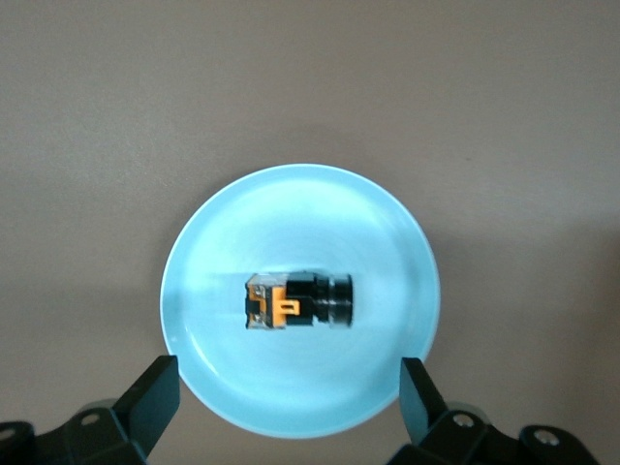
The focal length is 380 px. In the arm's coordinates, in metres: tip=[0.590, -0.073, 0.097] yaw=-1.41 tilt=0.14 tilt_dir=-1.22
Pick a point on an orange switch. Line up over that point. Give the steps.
Orange switch: pixel (298, 301)
Spot straight below the gripper: (282, 331)
Error right in the picture ≈ 0.010 m
Error up in the picture ≈ 0.019 m
Picture right, in the arm's axes = (cos(yaw), sin(yaw)) = (cos(-1.41), sin(-1.41)) = (0.160, -0.987)
Picture up, in the arm's axes = (-sin(yaw), cos(yaw)) = (0.987, 0.160)
Move = error right · picture right + error up · picture up = 0.010 · (0.160, -0.987) + 0.019 · (0.987, 0.160) = (0.020, -0.007) m
Goal = tip + move = (0.590, -0.073) + (0.020, -0.007) = (0.610, -0.080) m
Length of the move = √(0.020² + (-0.007)²) = 0.021 m
Lined up before the move (within 0.02 m)? 0.021 ≥ 0.02, so no
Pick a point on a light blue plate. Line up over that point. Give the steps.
Light blue plate: pixel (195, 281)
Spot straight below the gripper: (282, 331)
Error right in the picture ≈ -0.056 m
Error up in the picture ≈ 0.028 m
Picture right, in the arm's axes = (cos(yaw), sin(yaw)) = (cos(-1.41), sin(-1.41)) = (0.160, -0.987)
Picture up, in the arm's axes = (-sin(yaw), cos(yaw)) = (0.987, 0.160)
Move = error right · picture right + error up · picture up = -0.056 · (0.160, -0.987) + 0.028 · (0.987, 0.160) = (0.019, 0.060) m
Goal = tip + move = (0.590, -0.073) + (0.019, 0.060) = (0.609, -0.013) m
Length of the move = √(0.019² + 0.060²) = 0.063 m
Lined up before the move (within 0.02 m)? 0.063 ≥ 0.02, so no
